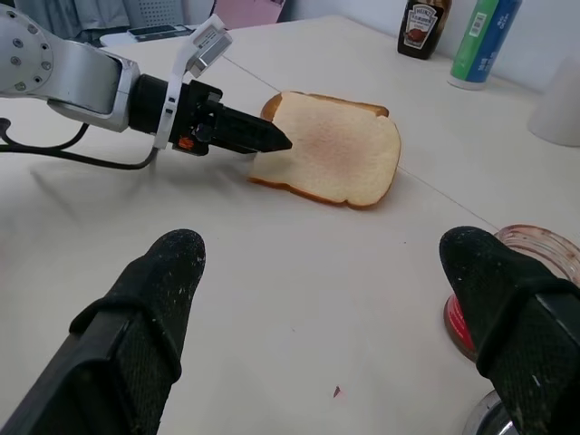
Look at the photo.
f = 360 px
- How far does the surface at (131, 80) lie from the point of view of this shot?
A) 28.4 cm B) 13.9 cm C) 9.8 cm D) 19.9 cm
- A)
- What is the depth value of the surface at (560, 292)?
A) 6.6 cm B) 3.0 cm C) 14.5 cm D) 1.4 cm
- A)
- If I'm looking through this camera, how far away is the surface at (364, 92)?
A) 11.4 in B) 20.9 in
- B)
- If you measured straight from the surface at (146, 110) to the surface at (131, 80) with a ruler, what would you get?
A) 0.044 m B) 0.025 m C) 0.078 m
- B)
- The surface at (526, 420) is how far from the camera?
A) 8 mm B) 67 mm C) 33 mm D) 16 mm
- B)
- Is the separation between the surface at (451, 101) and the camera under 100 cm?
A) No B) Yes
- B)
